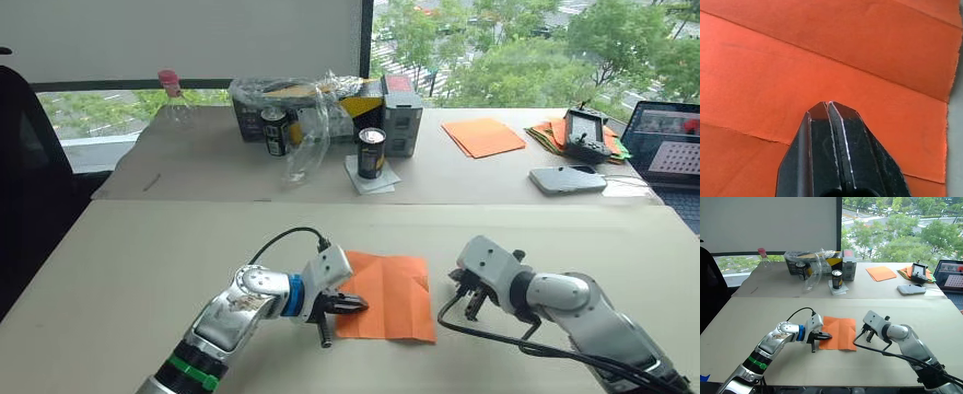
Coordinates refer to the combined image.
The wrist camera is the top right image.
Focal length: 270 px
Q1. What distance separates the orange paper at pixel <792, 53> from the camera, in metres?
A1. 0.111m

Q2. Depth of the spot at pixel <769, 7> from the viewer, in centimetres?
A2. 11.5cm

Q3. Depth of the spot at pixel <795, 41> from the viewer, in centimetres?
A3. 11.3cm

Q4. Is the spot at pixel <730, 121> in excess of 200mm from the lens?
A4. Nope

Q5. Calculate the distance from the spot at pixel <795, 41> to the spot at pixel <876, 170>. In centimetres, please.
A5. 6.9cm

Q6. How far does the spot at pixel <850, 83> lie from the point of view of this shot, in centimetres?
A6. 11.1cm

